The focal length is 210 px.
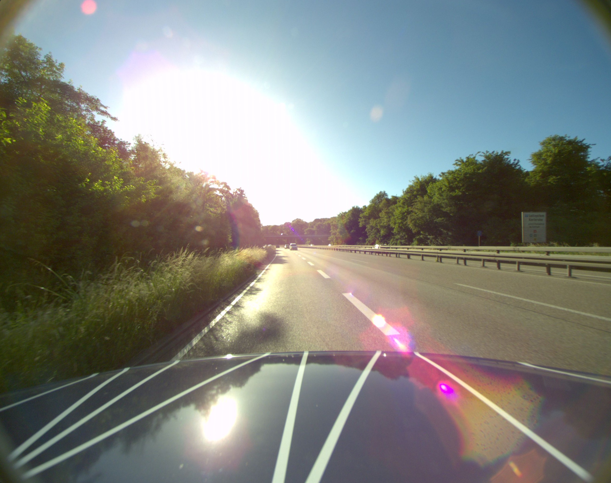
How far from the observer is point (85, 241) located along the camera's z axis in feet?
23.4

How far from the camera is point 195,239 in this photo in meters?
13.9

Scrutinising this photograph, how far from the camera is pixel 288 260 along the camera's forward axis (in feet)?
70.5

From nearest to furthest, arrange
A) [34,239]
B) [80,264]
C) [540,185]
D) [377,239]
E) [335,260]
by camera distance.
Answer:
[34,239], [80,264], [335,260], [540,185], [377,239]

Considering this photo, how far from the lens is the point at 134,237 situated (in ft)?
30.6

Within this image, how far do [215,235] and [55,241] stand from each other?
14263mm

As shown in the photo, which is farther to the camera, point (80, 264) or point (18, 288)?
point (80, 264)

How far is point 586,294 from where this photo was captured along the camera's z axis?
5939 millimetres

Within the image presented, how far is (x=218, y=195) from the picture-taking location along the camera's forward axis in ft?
123

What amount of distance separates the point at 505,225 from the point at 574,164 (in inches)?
529

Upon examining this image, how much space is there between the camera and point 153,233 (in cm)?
1059

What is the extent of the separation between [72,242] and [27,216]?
45.4 inches

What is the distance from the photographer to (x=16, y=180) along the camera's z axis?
5.61 metres

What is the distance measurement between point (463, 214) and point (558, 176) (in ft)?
46.8

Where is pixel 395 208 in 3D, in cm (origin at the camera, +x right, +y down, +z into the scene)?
(2311, -912, 5589)

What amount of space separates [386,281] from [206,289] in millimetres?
6933

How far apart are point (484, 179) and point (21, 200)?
41037 millimetres

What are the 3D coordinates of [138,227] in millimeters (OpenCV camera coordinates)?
(-7248, -682, 9214)

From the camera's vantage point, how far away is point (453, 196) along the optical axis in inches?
1241

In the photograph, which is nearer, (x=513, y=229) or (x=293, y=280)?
(x=293, y=280)

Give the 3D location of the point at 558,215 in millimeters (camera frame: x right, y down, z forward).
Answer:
(30634, -3470, 26125)

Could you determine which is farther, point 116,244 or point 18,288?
point 116,244

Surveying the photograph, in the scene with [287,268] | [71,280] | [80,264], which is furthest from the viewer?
[287,268]
